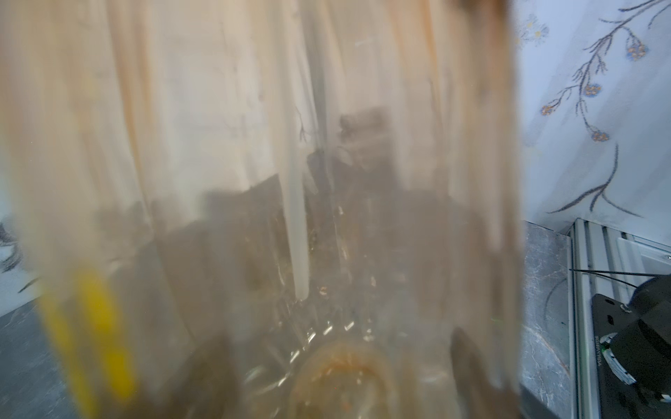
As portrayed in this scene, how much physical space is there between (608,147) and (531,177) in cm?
12.5

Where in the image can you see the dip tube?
[298, 236]

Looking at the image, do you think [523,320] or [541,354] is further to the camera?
[523,320]

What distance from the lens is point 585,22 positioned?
1.275 feet

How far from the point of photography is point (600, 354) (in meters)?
0.309

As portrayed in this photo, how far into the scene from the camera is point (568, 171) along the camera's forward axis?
1.619 feet

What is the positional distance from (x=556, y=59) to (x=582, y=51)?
1.32 inches

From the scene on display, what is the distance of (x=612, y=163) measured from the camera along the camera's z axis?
455 millimetres

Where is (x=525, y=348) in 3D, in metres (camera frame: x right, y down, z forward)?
(0.255, 0.184, 0.325)

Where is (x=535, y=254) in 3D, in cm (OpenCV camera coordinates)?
(37.8, 8.6, 45.6)

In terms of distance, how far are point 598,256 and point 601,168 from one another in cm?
16.4

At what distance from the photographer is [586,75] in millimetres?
417

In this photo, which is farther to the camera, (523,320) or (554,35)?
(554,35)

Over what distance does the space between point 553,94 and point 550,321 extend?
1.275 feet

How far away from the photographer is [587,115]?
0.440 meters

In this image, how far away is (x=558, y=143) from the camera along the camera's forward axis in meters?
0.480

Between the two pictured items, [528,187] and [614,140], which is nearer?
[614,140]

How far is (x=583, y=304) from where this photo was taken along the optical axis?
37.2cm
